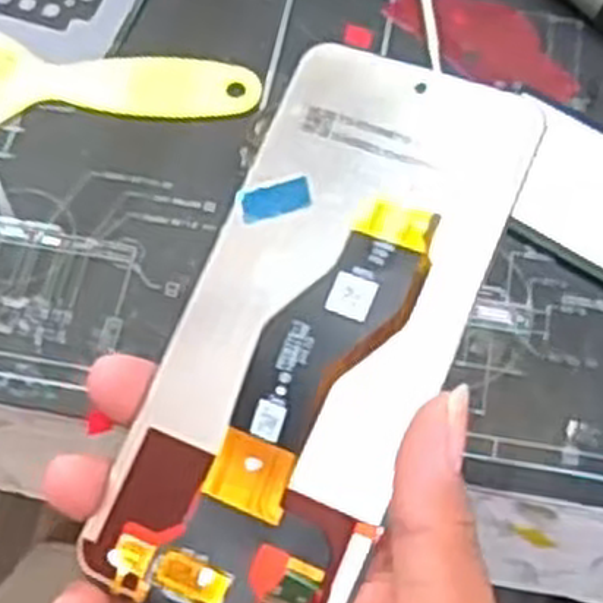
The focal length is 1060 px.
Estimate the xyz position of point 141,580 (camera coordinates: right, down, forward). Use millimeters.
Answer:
(-41, 71, 271)

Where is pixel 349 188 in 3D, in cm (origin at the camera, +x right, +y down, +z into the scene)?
(1.3, -3.1, 28.8)

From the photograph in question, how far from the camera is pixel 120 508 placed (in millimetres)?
281

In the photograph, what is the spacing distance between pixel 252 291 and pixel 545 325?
146mm

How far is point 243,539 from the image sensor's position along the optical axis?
0.27 m

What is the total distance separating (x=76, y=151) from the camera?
0.43 meters

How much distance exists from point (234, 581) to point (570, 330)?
7.03 inches

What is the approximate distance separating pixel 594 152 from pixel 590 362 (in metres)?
0.09

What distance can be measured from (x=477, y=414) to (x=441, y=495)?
129 millimetres

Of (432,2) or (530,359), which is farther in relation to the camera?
(432,2)

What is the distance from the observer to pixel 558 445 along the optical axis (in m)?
0.37

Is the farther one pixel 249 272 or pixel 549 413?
pixel 549 413

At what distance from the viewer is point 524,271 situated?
40.0 cm

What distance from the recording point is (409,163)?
28.6 cm

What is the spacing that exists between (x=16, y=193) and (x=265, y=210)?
15.9 centimetres

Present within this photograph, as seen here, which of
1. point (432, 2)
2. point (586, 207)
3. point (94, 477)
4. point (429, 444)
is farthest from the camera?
point (432, 2)

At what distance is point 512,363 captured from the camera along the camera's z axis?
38.3 cm

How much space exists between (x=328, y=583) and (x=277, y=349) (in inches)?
2.34

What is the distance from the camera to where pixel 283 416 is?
0.27 m

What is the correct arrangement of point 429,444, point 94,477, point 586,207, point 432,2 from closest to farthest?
point 429,444, point 94,477, point 586,207, point 432,2

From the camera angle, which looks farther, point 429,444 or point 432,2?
point 432,2

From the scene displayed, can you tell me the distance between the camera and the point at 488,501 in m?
0.37

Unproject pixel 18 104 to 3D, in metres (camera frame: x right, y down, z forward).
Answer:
(-0.114, -0.079, 0.431)
